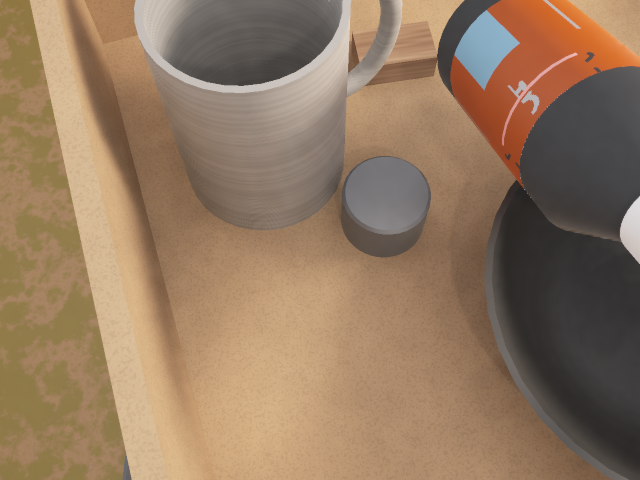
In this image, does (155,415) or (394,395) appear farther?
(394,395)

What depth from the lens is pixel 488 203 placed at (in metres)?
0.360

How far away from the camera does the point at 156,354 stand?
24.5 centimetres

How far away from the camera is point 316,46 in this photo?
33.0cm

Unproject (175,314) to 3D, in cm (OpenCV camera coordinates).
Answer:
(-6.7, 3.5, 33.7)

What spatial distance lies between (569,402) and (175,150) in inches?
8.78

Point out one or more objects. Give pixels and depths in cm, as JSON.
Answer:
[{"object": "cylinder", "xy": [384, 206], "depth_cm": 32.7}]

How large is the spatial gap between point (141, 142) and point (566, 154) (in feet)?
0.754

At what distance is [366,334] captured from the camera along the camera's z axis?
333mm

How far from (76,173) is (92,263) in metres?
0.033

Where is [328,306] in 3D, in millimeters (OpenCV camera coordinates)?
(4, 31, 338)

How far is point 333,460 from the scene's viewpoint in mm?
310

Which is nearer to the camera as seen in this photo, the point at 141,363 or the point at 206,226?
the point at 141,363

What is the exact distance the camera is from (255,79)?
370 mm

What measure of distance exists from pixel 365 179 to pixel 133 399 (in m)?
0.165

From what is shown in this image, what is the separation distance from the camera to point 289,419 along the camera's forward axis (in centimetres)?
31.7

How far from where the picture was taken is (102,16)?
0.384 meters

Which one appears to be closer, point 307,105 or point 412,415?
point 307,105
